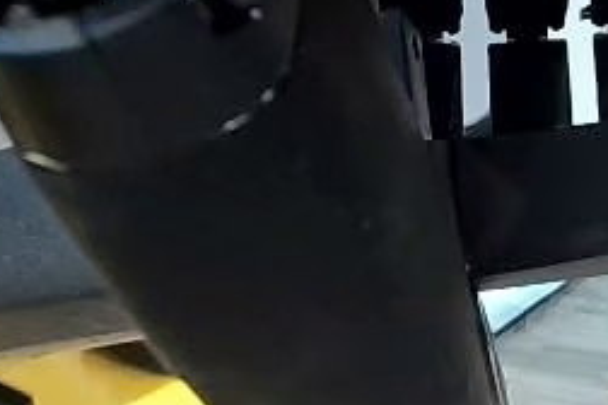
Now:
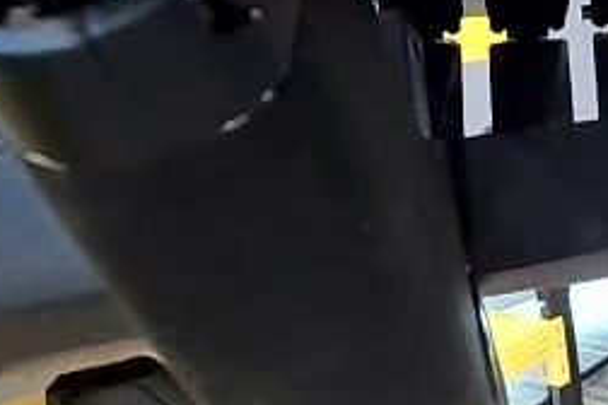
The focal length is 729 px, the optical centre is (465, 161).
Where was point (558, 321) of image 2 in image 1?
hidden
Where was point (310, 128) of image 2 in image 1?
on the gripper
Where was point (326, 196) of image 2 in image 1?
on the gripper
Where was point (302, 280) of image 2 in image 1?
on the gripper
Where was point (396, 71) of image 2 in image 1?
on the gripper
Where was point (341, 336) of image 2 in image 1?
on the gripper
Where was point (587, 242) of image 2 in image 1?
on the gripper
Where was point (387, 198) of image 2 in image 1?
on the gripper
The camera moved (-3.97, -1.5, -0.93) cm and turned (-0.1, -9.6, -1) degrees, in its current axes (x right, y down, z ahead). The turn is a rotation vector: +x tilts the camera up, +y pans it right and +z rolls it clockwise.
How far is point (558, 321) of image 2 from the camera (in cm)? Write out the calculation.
In image 1: hidden, so can't triangulate
Depth ≈ 87.4 cm
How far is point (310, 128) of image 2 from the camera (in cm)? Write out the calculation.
In image 1: it moves with the camera, so can't triangulate
Depth ≈ 6.0 cm
